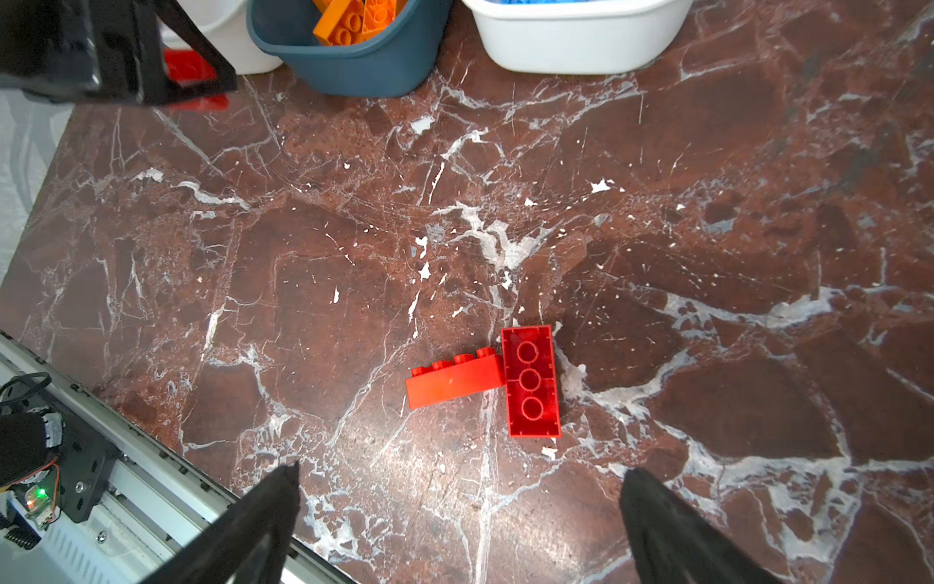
The sideways direction that takes the gripper away from the red lego at pixel x=530, y=374 is left.
Horizontal side of the white tub at pixel x=601, y=37 where the fingertips appear: left
Considering only the image's vertical axis, the way the red lego at pixel x=530, y=374 lies from the white tub at pixel x=601, y=37 is down.
